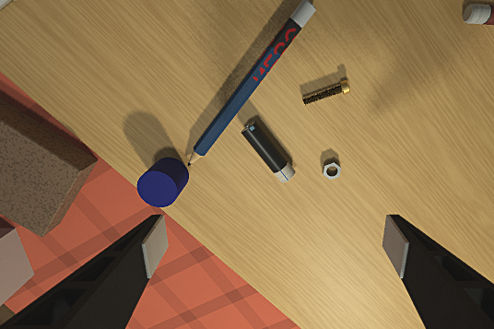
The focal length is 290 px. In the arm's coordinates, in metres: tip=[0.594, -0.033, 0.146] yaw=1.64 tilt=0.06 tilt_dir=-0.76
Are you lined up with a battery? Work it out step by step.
Battery: pixel (268, 151)
Going straight down, the gripper lands at: (280, 148)
Offset right in the picture ≈ -0.009 m
Offset up in the picture ≈ 0.004 m
Picture right, in the arm's axes = (cos(yaw), sin(yaw)) = (cos(1.64), sin(1.64)) = (-0.069, 0.998)
Picture up, in the arm's axes = (-sin(yaw), cos(yaw)) = (-0.998, -0.069)
Move = offset right × picture right + offset up × picture up = -0.009 × (-0.069, 0.998) + 0.004 × (-0.998, -0.069) = (-0.003, -0.009) m
Goal = tip + move = (0.594, -0.033) + (-0.003, -0.009) = (0.591, -0.042) m
Length of the move = √((-0.003)² + (-0.009)²) = 0.009 m
Lined up (within 0.02 m)? 0.009 < 0.02, so yes
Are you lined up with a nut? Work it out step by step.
Nut: pixel (334, 173)
Going straight down, the gripper lands at: (280, 148)
Offset right in the picture ≈ 0.042 m
Offset up in the picture ≈ -0.019 m
Picture right, in the arm's axes = (cos(yaw), sin(yaw)) = (cos(1.64), sin(1.64)) = (-0.069, 0.998)
Picture up, in the arm's axes = (-sin(yaw), cos(yaw)) = (-0.998, -0.069)
Move = offset right × picture right + offset up × picture up = 0.042 × (-0.069, 0.998) + (-0.019) × (-0.998, -0.069) = (0.016, 0.043) m
Goal = tip + move = (0.594, -0.033) + (0.016, 0.043) = (0.610, 0.010) m
Length of the move = √(0.016² + 0.043²) = 0.046 m
Lined up (within 0.02 m)? 0.046 ≥ 0.02, so no
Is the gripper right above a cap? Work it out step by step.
Cap: pixel (163, 182)
Going straight down, the gripper lands at: (280, 148)
Offset right in the picture ≈ -0.083 m
Offset up in the picture ≈ -0.016 m
Picture right, in the arm's axes = (cos(yaw), sin(yaw)) = (cos(1.64), sin(1.64)) = (-0.069, 0.998)
Picture up, in the arm's axes = (-sin(yaw), cos(yaw)) = (-0.998, -0.069)
Move = offset right × picture right + offset up × picture up = -0.083 × (-0.069, 0.998) + (-0.016) × (-0.998, -0.069) = (0.022, -0.082) m
Goal = tip + move = (0.594, -0.033) + (0.022, -0.082) = (0.616, -0.115) m
Length of the move = √(0.022² + (-0.082)²) = 0.085 m
Lined up (within 0.02 m)? 0.085 ≥ 0.02, so no
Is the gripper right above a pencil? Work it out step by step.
Pencil: pixel (253, 77)
Going straight down, the gripper lands at: (280, 148)
Offset right in the picture ≈ -0.018 m
Offset up in the picture ≈ 0.055 m
Picture right, in the arm's axes = (cos(yaw), sin(yaw)) = (cos(1.64), sin(1.64)) = (-0.069, 0.998)
Picture up, in the arm's axes = (-sin(yaw), cos(yaw)) = (-0.998, -0.069)
Move = offset right × picture right + offset up × picture up = -0.018 × (-0.069, 0.998) + 0.055 × (-0.998, -0.069) = (-0.054, -0.022) m
Goal = tip + move = (0.594, -0.033) + (-0.054, -0.022) = (0.540, -0.055) m
Length of the move = √((-0.054)² + (-0.022)²) = 0.058 m
Lined up (within 0.02 m)? 0.058 ≥ 0.02, so no
